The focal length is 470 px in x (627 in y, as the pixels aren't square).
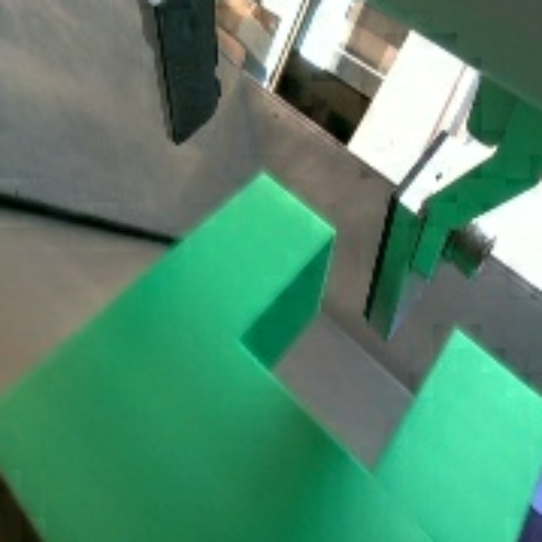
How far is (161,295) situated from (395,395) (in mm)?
406

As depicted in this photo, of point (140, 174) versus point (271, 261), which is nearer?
point (271, 261)

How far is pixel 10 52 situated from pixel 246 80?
14.67 inches

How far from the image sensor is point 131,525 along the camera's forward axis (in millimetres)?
91

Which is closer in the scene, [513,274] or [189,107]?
[189,107]

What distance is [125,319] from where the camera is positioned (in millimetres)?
118

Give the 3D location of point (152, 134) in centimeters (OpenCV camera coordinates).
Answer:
(-10.6, -9.2, 42.5)

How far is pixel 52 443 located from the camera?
3.85 inches

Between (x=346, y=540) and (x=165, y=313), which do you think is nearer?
(x=346, y=540)

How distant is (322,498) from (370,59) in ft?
8.994

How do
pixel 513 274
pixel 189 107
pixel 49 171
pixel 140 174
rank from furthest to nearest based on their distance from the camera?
pixel 513 274 → pixel 140 174 → pixel 49 171 → pixel 189 107

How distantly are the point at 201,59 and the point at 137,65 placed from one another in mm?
299

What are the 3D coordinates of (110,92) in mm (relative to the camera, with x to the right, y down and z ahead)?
(-130, -108, 382)

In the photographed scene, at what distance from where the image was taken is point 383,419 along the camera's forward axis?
15.81 inches

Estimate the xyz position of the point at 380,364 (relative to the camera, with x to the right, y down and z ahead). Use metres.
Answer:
(0.126, 0.082, 0.550)

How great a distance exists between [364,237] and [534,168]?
0.492 m

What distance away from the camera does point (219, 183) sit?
1.733ft

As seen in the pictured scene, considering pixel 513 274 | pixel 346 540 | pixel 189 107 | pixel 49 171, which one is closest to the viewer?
pixel 346 540

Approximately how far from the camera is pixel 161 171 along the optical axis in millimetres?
425

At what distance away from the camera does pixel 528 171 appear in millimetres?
90

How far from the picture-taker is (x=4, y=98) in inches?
11.19

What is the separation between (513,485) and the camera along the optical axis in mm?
106

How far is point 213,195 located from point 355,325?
20.7 cm
